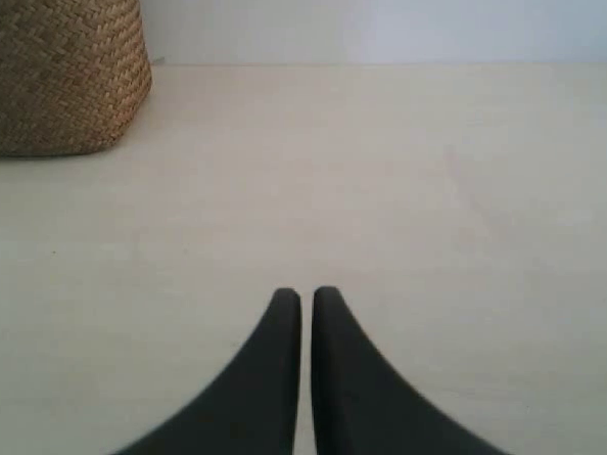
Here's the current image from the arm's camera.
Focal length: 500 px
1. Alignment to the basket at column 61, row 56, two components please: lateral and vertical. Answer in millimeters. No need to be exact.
206 left / 27 up
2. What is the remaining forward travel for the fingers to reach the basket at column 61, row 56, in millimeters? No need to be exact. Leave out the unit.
344
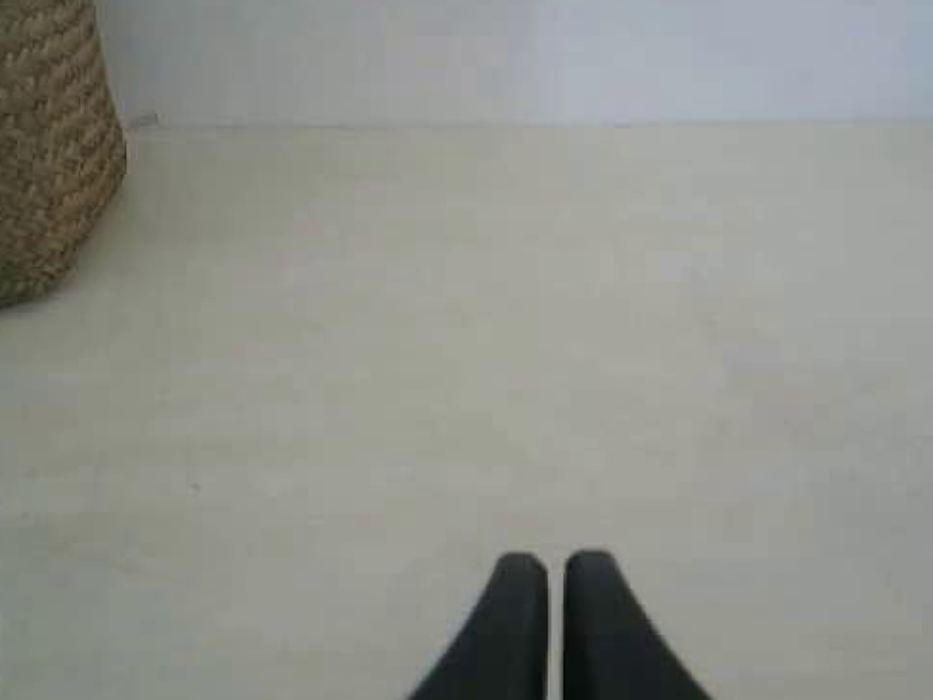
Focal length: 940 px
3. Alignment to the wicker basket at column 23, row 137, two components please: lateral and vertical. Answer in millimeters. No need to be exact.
244 left / 18 up
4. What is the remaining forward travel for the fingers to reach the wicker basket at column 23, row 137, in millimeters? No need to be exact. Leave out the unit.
348
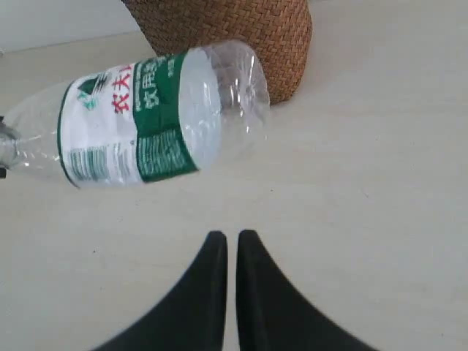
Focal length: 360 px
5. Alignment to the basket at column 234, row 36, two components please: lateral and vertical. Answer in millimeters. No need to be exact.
6 right / 61 up
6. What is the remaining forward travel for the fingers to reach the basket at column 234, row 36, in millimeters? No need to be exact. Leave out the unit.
309
